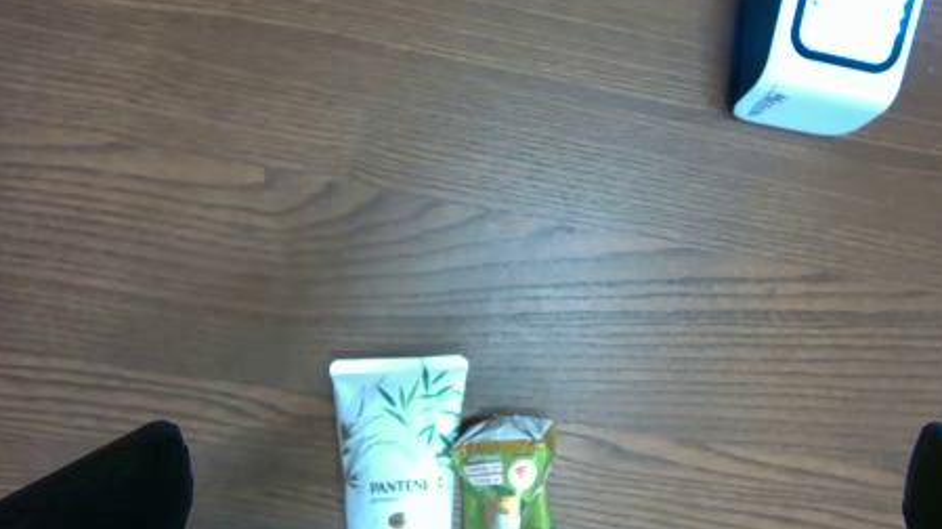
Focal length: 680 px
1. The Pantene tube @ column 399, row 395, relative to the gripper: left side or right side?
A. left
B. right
A. left
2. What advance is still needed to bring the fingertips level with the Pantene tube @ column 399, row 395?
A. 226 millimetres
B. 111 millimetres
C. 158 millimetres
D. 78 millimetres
A. 226 millimetres
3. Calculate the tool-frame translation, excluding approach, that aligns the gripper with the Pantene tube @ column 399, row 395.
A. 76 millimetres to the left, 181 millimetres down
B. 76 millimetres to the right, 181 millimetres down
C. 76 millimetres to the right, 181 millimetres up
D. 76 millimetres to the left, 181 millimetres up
A. 76 millimetres to the left, 181 millimetres down
